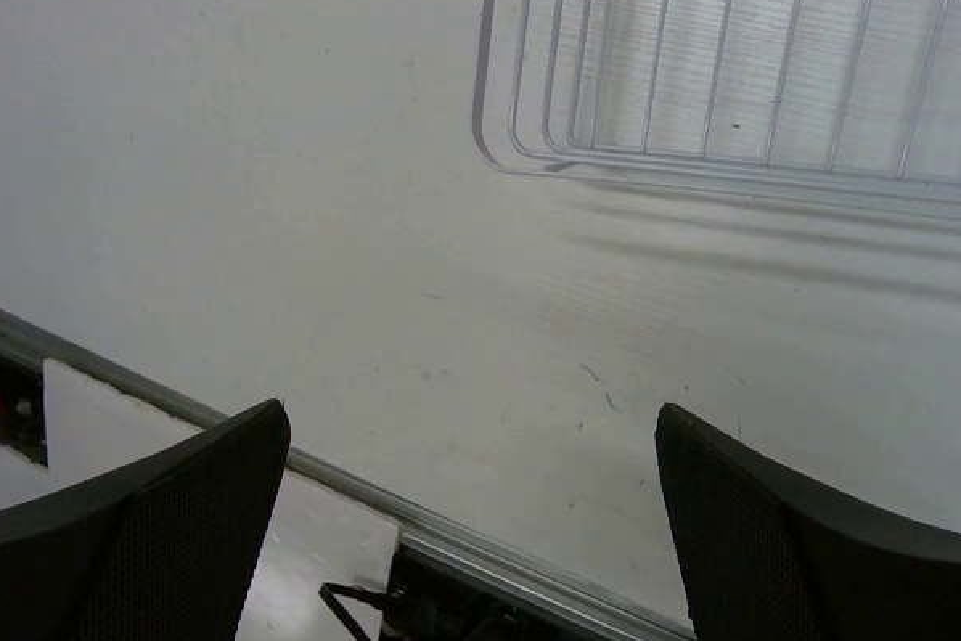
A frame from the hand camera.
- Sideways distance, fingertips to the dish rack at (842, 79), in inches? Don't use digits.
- right seven inches
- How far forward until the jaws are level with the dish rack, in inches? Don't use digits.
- nine inches
